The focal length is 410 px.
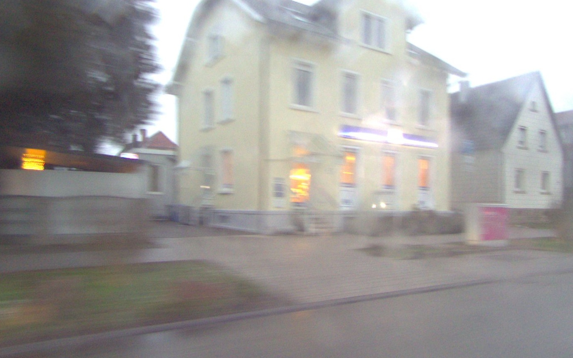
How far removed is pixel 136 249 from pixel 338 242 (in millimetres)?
7865

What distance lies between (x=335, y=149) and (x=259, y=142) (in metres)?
3.98

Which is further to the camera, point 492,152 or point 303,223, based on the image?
point 492,152

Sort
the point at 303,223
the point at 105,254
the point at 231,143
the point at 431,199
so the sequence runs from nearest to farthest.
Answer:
1. the point at 105,254
2. the point at 303,223
3. the point at 231,143
4. the point at 431,199

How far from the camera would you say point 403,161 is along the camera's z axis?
21.8 m

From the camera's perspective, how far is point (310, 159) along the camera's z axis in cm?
1626

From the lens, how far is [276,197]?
56.2 feet

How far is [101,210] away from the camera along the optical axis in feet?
21.8

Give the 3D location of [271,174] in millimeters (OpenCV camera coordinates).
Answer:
(-657, -166, 17071)

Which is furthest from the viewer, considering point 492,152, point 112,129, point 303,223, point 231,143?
point 492,152

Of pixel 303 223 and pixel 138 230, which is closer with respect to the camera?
pixel 138 230

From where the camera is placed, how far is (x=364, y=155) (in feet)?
66.2

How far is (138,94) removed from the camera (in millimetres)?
10132

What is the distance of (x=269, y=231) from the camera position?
1654 cm

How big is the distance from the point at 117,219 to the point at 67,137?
12.0 m

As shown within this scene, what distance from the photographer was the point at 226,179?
823 inches

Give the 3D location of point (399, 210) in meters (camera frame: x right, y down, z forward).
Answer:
(5.76, 1.59, 21.20)

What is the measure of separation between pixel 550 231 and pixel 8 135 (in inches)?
703

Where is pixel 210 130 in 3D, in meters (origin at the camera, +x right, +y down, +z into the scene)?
(-4.15, -2.52, 21.86)

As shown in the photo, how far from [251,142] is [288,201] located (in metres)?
3.01

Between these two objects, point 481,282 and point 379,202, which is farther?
point 379,202

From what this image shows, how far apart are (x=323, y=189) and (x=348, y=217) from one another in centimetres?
209

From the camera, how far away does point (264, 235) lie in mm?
15199
